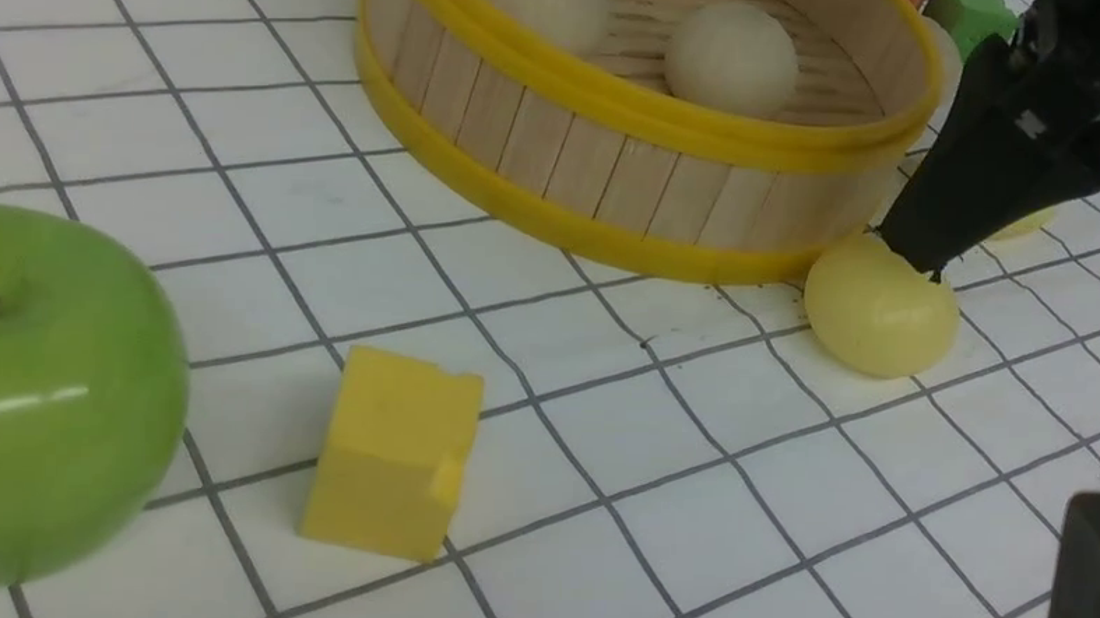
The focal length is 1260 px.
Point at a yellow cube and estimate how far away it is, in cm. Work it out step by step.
Location: (385, 495)
Edge pixels: (369, 549), (419, 362)
Span in pixels = √((419 − 369)² + (549 − 362)²) = 194 px
Real span ≈ 4.7 cm
Distance from the camera = focal length × real span ÷ span in pixels = 1260 × 4.7 ÷ 194 = 30.5 cm
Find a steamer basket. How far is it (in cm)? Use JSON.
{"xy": [682, 192], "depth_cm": 41.0}
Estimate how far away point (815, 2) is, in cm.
54.5
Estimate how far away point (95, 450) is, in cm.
24.8
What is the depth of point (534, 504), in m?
0.340
